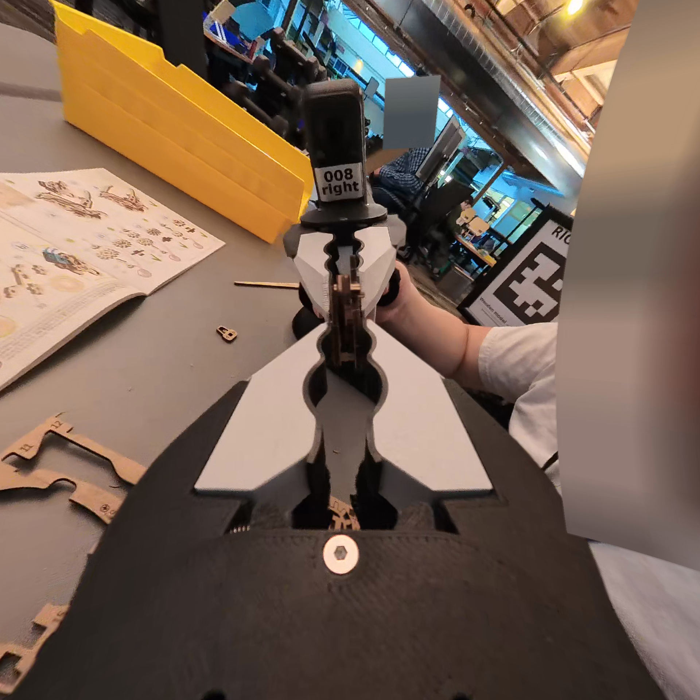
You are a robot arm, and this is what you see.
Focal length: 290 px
The thin stick at 265,284 is at a depth of 0.345 metres.
Relative to the camera, the yellow bin at 170,125 sits at a depth of 0.343 metres.
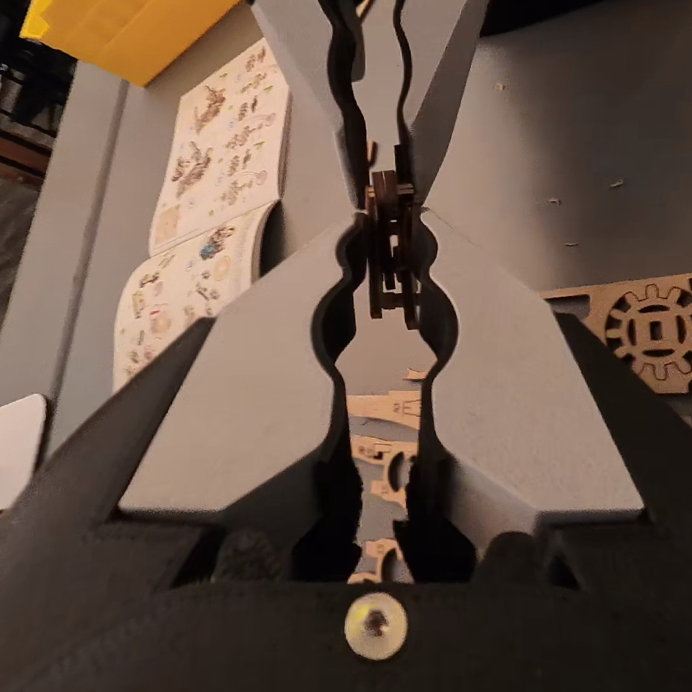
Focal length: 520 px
The small wooden assembly at 387,246 is at a depth of 0.133 metres.
Relative to the camera, the spot at pixel 505,644 sits at a depth of 0.053 metres.
